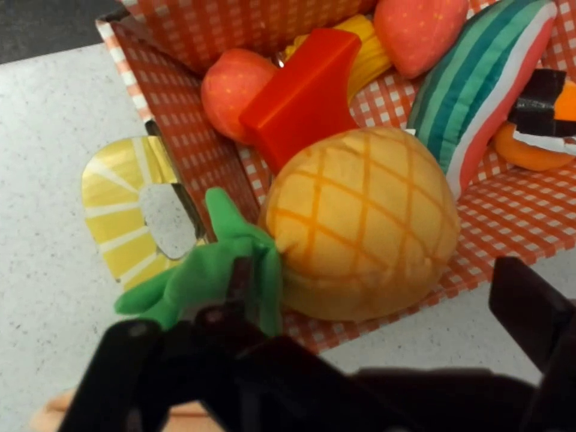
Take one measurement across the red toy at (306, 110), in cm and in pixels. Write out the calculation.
True size ≈ 7.0 cm
Edge pixels: (265, 159), (357, 53)
Size in pixels = √((357 − 265)² + (159 − 53)²) = 140 px
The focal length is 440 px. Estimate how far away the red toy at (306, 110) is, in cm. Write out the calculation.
Depth = focal length × true size / size in pixels = 440 × 7.0 / 140 = 22.0 cm
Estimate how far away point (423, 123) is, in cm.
26.3
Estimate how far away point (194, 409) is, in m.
0.302
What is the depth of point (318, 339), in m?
0.215
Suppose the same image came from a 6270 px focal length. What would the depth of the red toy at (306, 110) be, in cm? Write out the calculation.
Depth = focal length × true size / size in pixels = 6270 × 7.0 / 140 = 313.5 cm
